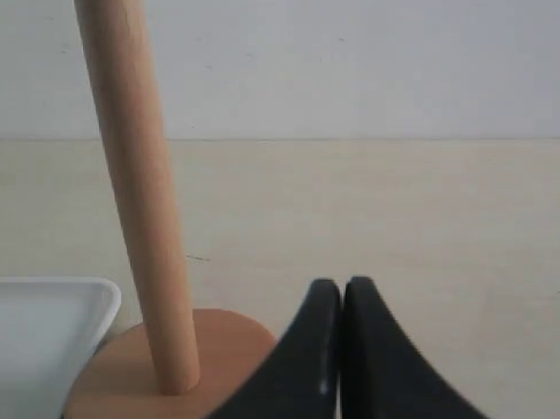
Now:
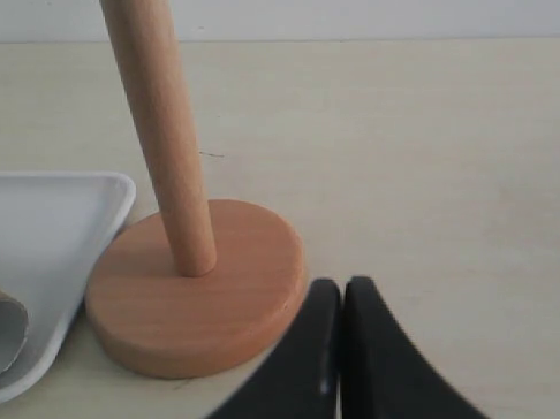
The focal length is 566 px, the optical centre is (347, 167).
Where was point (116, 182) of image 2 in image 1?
[102, 289]
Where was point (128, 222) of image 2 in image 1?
[112, 333]
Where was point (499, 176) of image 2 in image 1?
[481, 281]
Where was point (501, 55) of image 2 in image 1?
[480, 156]
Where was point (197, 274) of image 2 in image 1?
[179, 391]
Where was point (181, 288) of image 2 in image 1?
[162, 408]
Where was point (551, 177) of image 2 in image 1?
[532, 282]
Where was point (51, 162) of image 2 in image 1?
[36, 268]
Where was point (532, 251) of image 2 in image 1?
[516, 361]
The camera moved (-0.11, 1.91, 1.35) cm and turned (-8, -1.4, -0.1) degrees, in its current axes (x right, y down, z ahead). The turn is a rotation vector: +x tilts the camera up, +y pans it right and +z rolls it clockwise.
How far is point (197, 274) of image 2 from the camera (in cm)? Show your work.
Match in image 1: (179, 391)
Lens distortion: small
With the camera's turn undone = (179, 391) rotated by (8, 1.4, 0.1) degrees = (201, 302)
Parallax in y = 302 - 274 = 28 px
Pixels from centre = 302 - 167 = 135 px
Depth = (focal length * move down - pixels from centre * move ahead) / parallax = (566 * 1.91 - 135 * 1.35) / 28 = (1081.06 - 182.25) / 28 = 898.81 / 28 = 32.1 cm
